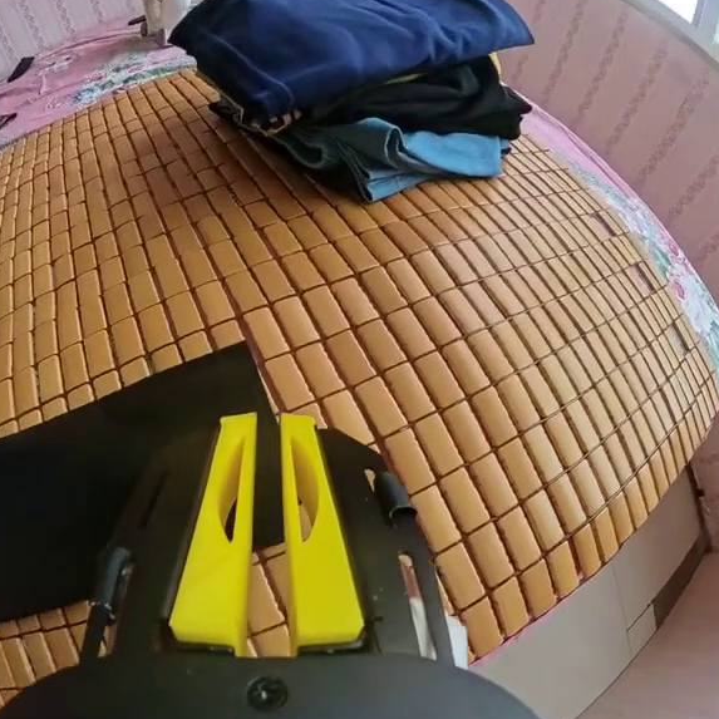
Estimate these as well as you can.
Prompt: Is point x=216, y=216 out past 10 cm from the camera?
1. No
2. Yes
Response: 2. Yes

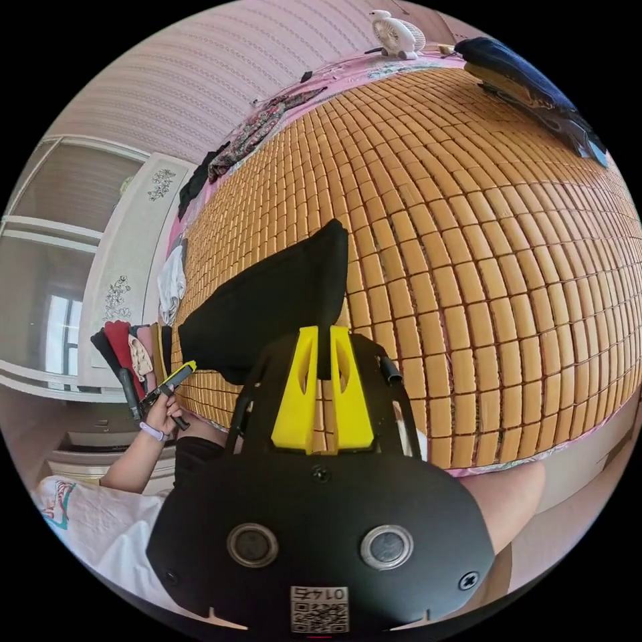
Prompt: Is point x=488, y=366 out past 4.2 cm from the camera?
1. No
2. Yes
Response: 2. Yes

